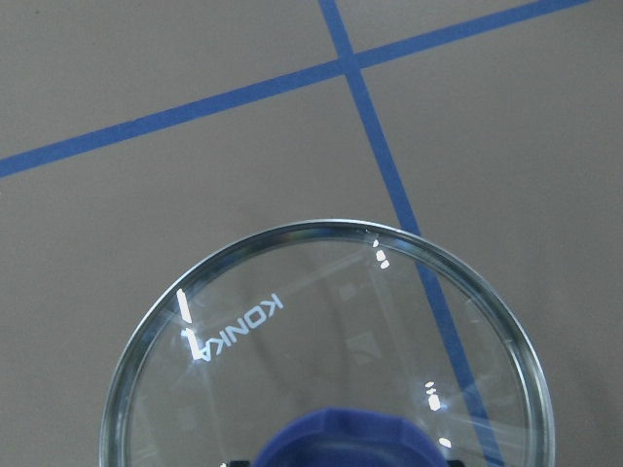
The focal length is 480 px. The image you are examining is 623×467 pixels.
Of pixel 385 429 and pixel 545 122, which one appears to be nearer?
pixel 385 429

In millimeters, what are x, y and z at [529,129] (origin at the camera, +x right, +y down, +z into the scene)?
(109, -64, 294)

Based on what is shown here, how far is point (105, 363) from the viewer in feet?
0.85

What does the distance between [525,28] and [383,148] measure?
122 millimetres

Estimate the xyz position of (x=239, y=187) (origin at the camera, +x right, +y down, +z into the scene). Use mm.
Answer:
(-65, -26, 272)

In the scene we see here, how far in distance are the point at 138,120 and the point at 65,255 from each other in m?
0.09

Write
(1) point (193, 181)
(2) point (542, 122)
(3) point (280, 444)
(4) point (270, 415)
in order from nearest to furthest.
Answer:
(3) point (280, 444)
(4) point (270, 415)
(1) point (193, 181)
(2) point (542, 122)

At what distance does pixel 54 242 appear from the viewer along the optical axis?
10.24 inches

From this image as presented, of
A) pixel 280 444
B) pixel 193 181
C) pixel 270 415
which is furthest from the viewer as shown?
pixel 193 181

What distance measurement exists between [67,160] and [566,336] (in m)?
0.31

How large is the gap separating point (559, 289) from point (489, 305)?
0.10 m

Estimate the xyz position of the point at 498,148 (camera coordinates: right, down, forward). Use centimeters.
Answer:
(8.9, -5.2, 29.1)

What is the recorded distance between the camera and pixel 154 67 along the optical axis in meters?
0.27

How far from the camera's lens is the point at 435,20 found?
0.29 m

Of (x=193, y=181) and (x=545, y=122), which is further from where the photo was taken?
(x=545, y=122)

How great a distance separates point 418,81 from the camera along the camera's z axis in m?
0.29

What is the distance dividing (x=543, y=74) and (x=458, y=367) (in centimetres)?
18.9

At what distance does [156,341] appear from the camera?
0.21 meters

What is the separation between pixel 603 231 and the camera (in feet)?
0.96

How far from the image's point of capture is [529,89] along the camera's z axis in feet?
0.97

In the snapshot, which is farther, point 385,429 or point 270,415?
point 270,415

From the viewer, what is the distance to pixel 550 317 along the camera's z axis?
0.28 metres

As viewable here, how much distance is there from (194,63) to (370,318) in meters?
0.18
